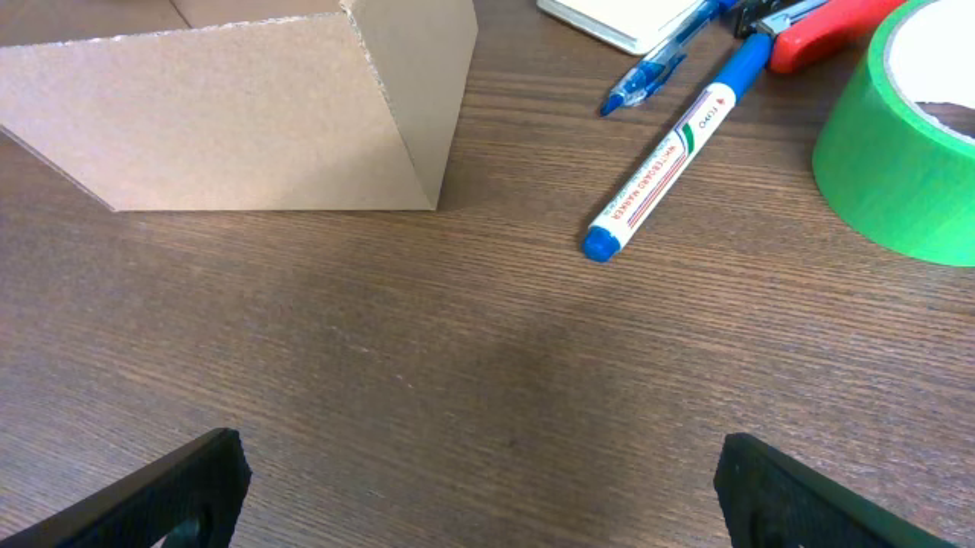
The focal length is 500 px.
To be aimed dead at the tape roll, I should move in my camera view up.
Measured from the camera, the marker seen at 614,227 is 195 millimeters away.
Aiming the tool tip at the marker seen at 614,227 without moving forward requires 51 millimeters right and 6 millimeters up.
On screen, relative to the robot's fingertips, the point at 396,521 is lower.
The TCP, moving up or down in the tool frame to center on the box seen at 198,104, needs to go 52 millimeters up.
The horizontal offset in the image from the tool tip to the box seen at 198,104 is 110 millimeters left.
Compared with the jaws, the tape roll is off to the right.
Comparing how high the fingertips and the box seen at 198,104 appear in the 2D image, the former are lower.
